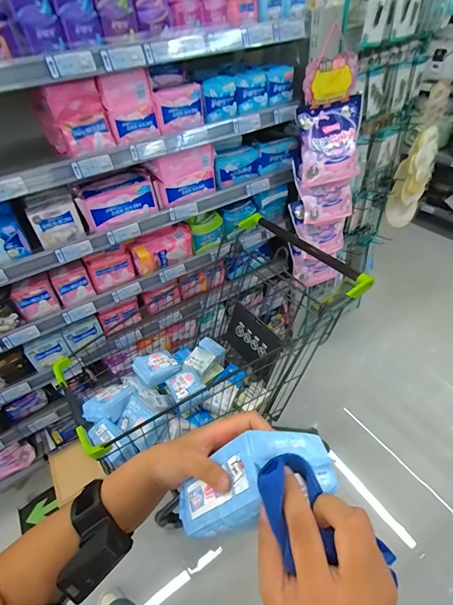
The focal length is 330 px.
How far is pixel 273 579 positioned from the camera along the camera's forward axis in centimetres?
22.6

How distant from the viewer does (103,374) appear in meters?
1.242

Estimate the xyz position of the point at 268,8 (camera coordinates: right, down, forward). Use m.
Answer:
(0.107, -0.757, 0.840)

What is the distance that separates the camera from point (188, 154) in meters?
0.952

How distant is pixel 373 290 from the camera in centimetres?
266.7

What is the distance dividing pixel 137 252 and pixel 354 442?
4.056 ft

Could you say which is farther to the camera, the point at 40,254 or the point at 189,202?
the point at 189,202

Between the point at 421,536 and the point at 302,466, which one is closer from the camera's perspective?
the point at 302,466

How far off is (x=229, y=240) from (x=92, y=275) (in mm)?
477

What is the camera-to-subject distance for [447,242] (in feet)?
7.523

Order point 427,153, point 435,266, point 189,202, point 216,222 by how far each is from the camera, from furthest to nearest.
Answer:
point 435,266 > point 427,153 > point 216,222 > point 189,202

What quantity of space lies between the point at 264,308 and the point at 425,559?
1111mm

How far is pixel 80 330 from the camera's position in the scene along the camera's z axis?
109.4 centimetres

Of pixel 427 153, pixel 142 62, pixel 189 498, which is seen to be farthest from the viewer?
pixel 427 153

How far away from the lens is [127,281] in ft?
3.510

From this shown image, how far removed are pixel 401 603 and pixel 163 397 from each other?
1.042 meters

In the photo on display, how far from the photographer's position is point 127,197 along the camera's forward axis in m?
0.914

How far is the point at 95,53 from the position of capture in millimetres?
707

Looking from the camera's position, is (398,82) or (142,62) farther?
(398,82)

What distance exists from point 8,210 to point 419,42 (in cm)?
145.1

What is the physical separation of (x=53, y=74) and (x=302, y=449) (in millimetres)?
838

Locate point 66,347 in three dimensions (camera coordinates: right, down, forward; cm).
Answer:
(-53.7, 15.1, 109.3)

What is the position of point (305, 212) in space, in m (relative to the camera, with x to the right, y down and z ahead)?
(0.279, -0.320, 1.168)
